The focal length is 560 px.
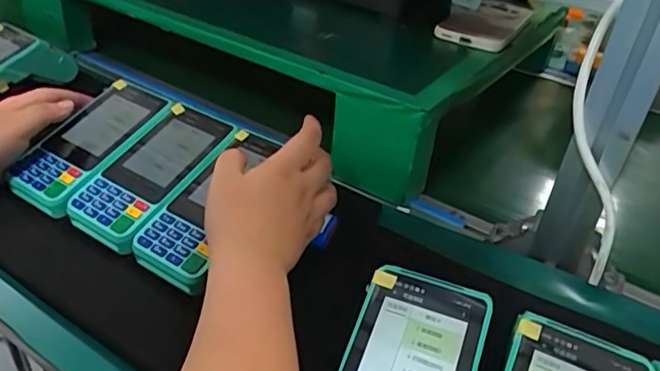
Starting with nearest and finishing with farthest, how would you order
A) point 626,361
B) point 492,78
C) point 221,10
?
point 626,361
point 492,78
point 221,10

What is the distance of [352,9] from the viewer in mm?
688

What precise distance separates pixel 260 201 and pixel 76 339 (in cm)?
15.7

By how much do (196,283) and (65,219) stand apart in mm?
145

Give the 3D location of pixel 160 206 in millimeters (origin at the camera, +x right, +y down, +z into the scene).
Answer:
(-134, 16, 438)

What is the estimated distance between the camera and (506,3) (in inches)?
26.63

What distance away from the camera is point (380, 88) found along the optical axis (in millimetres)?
493

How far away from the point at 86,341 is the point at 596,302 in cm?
37.6

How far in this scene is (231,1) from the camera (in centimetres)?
79.0

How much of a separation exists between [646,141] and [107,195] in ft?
2.210

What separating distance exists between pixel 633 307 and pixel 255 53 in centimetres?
40.7

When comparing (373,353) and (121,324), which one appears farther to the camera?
(121,324)

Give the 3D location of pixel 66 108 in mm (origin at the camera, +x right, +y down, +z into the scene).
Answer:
(-228, -67, 482)

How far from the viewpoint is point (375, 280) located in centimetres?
35.5

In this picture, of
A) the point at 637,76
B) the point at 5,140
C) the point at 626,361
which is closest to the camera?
the point at 626,361

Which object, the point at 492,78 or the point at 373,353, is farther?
the point at 492,78

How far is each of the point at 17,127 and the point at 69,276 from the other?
0.470 feet

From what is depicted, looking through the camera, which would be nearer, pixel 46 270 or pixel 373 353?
pixel 373 353

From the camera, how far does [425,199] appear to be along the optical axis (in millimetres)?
553

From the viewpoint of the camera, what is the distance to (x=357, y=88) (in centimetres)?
50.4

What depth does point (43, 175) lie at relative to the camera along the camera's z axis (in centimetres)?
47.0

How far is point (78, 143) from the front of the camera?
501mm

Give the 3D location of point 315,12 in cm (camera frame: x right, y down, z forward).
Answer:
(-1.9, -22.4, 71.9)
